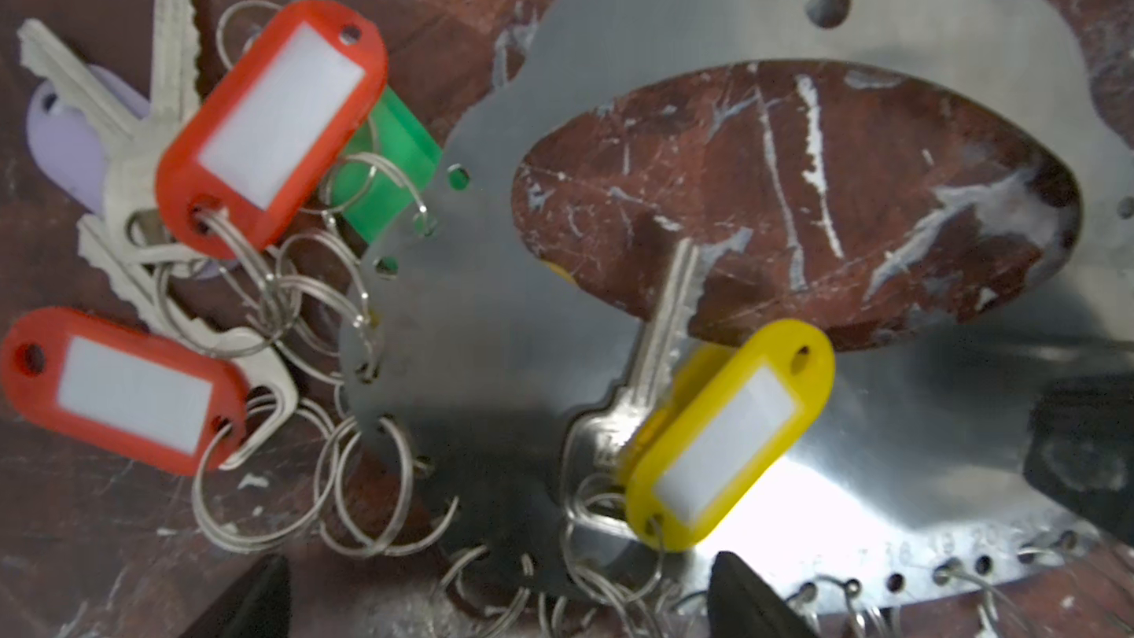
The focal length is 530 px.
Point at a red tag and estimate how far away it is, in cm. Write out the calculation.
Pixel: (104, 383)
Opposite edges: (1, 346), (244, 432)
Span in pixels = √((244 - 1)² + (432 - 346)²) = 258 px
True span ≈ 4.8 cm
Distance = focal length × true span / span in pixels = 530 × 4.8 / 258 = 9.9 cm
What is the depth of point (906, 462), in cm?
10.6
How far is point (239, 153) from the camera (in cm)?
9.2
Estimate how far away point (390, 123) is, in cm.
10.1
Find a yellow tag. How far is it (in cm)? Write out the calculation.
Pixel: (728, 422)
Opposite edges: (628, 521), (812, 325)
Span in pixels = √((812 - 628)² + (521 - 325)²) = 269 px
True span ≈ 4.8 cm
Distance = focal length × true span / span in pixels = 530 × 4.8 / 269 = 9.5 cm
